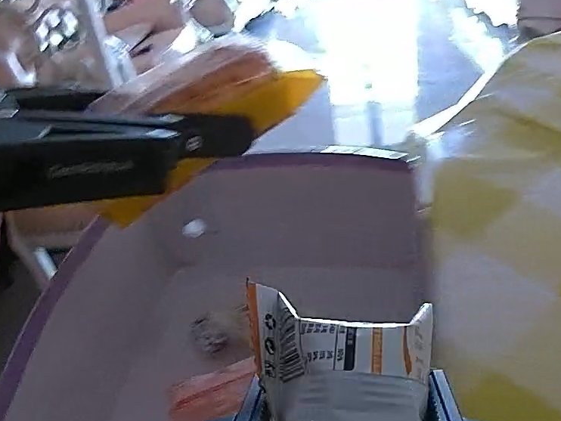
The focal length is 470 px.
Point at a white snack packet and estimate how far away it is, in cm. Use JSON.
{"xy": [344, 389], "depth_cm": 10.6}
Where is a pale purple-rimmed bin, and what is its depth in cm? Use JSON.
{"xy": [327, 229], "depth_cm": 39.9}
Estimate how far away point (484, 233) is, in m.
0.254
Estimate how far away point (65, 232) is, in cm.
101.6
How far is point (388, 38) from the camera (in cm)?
304.9
